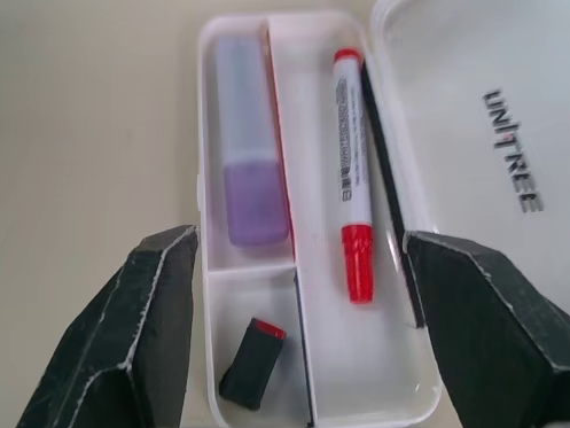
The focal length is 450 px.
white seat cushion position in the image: No white seat cushion visible.
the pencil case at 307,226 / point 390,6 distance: 0.122 meters.
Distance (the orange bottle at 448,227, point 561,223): Not in view.
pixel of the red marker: 348,186
